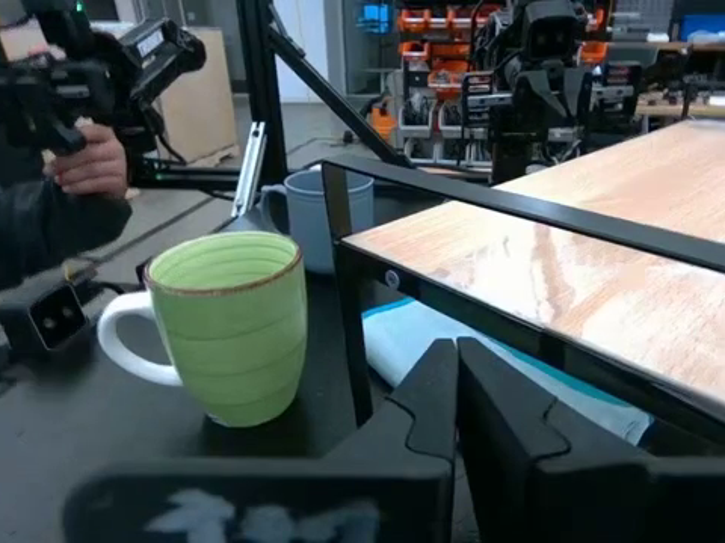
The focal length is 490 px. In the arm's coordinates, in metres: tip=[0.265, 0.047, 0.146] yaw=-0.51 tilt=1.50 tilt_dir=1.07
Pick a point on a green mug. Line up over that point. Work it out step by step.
Green mug: pixel (228, 347)
Spot straight below the gripper: (451, 397)
Error right in the picture ≈ -0.110 m
Error up in the picture ≈ 0.135 m
Picture right, in the arm's axes = (cos(yaw), sin(yaw)) = (cos(-0.51), sin(-0.51)) = (0.873, -0.488)
Picture up, in the arm's axes = (-sin(yaw), cos(yaw)) = (0.488, 0.873)
Move = error right · picture right + error up · picture up = -0.110 · (0.873, -0.488) + 0.135 · (0.488, 0.873) = (-0.030, 0.172) m
New position = tip + move = (0.265, 0.047) + (-0.030, 0.172) = (0.235, 0.219) m
Distance to move = √((-0.030)² + 0.172²) = 0.175 m
Lined up before the move (within 0.02 m)? 0.175 ≥ 0.02, so no
